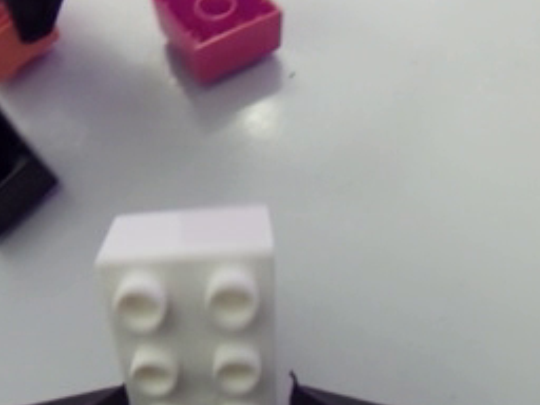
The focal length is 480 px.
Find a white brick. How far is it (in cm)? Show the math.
Location: (184, 349)
Opposite edges: (116, 348), (272, 345)
Apparent size = sqrt((272 - 116)**2 + (348 - 345)**2) = 156 px
Physical size ~ 3.5 cm
Depth = focal length * physical size / apparent size = 480 * 3.5 / 156 = 10.8 cm
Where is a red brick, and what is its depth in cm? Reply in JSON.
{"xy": [218, 20], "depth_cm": 13.5}
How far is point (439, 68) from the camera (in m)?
0.147
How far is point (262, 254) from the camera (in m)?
0.097
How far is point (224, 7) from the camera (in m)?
0.141
